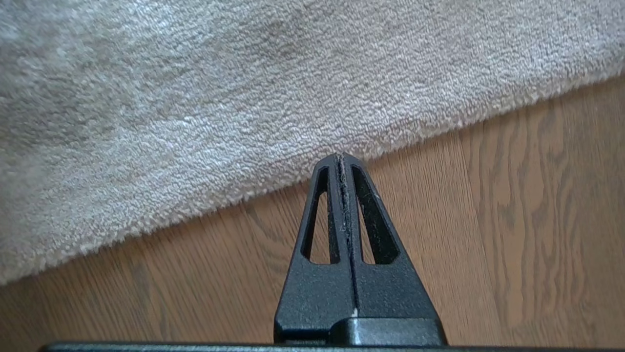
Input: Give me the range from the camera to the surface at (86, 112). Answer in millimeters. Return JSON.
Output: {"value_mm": 298}
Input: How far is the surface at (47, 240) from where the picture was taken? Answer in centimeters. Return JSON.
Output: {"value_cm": 31.3}
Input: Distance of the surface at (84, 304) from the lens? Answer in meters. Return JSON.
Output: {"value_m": 0.341}
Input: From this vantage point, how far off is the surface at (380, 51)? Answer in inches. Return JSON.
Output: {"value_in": 12.4}
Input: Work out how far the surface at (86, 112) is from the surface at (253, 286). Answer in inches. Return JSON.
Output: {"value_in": 9.6}
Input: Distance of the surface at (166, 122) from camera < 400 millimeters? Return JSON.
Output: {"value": true}
